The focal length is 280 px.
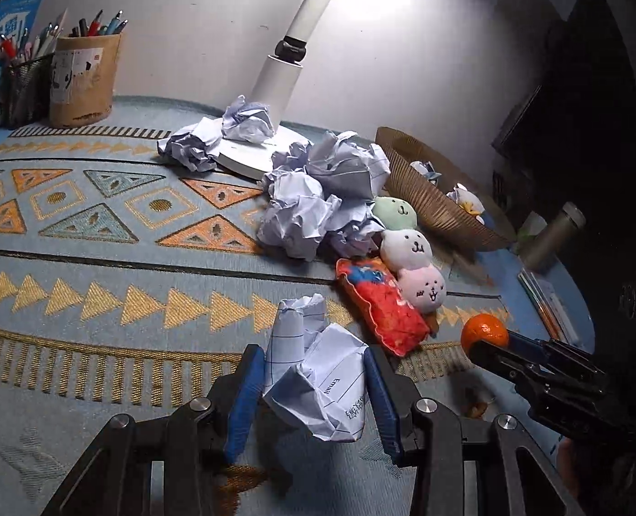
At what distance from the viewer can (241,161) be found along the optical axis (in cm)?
25.7

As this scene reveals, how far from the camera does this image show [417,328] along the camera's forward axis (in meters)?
0.190

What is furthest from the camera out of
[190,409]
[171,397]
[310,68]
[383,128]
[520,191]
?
[520,191]

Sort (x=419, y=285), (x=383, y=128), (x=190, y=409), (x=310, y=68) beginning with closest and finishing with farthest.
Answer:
1. (x=190, y=409)
2. (x=419, y=285)
3. (x=310, y=68)
4. (x=383, y=128)

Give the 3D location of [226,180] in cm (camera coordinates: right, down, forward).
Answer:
(-8.8, -7.5, 25.3)

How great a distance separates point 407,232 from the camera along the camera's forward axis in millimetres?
234

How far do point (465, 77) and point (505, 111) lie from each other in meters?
0.141

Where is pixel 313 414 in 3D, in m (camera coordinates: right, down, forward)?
(-0.001, 0.052, 0.083)

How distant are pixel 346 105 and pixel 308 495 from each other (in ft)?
1.538

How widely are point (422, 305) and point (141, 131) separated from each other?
1.163 ft

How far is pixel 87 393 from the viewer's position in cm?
8.8

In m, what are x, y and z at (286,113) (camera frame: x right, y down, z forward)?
(-0.046, -0.222, 0.385)

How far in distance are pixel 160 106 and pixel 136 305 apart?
0.328 m

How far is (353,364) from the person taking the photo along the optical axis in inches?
4.27

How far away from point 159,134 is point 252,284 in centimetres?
23.5

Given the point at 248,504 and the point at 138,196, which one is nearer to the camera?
the point at 248,504

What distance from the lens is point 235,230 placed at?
0.211 metres

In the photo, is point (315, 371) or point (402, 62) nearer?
point (315, 371)

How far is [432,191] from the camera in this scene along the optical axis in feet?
0.936

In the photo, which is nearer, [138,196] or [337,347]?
[337,347]

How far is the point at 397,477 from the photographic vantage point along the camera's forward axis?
123 millimetres

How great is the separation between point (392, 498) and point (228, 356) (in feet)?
0.419

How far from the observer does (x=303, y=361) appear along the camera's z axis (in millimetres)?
105
